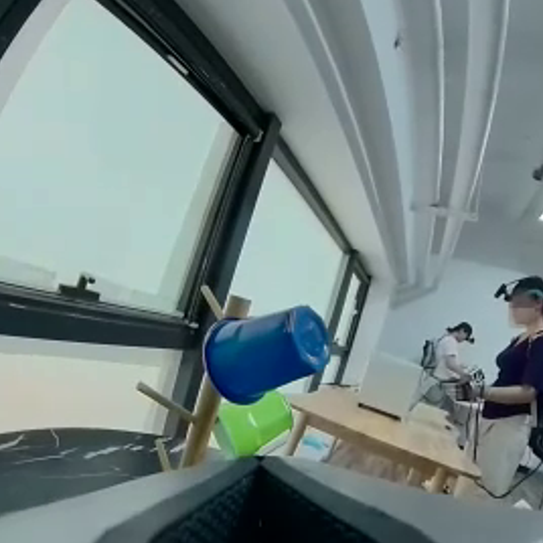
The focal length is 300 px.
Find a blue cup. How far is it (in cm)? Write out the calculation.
Pixel: (252, 357)
Edges: (207, 367), (329, 345)
Apparent size = √((329 − 207)² + (367 − 345)²) = 124 px
Actual size ≈ 9.2 cm
Distance from the camera = focal length × actual size / apparent size = 300 × 9.2 / 124 = 22.3 cm
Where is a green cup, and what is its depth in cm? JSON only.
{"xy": [244, 430], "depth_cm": 28.7}
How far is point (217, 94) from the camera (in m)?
0.850
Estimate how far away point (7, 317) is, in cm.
54.2
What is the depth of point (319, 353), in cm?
20.7
